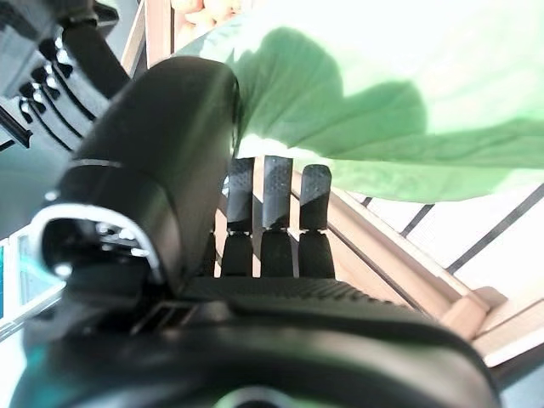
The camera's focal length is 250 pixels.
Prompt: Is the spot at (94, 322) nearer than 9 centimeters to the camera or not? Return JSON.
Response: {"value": true}

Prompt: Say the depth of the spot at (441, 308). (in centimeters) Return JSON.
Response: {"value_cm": 31.3}

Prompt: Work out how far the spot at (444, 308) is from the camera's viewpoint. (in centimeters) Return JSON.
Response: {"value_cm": 31.3}

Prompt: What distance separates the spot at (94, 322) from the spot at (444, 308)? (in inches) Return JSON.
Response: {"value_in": 15.4}

